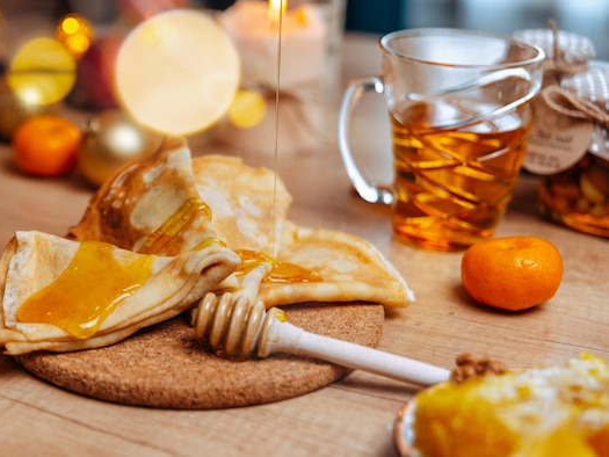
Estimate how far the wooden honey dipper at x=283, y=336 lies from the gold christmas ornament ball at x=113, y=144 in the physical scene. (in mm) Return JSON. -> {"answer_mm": 305}
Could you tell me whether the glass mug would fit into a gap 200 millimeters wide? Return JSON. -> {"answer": true}
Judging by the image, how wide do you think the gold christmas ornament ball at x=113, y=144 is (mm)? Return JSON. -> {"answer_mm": 52}
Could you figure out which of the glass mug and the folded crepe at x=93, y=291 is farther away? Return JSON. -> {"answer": "glass mug"}
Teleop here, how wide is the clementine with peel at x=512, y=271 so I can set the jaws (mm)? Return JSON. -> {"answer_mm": 56}
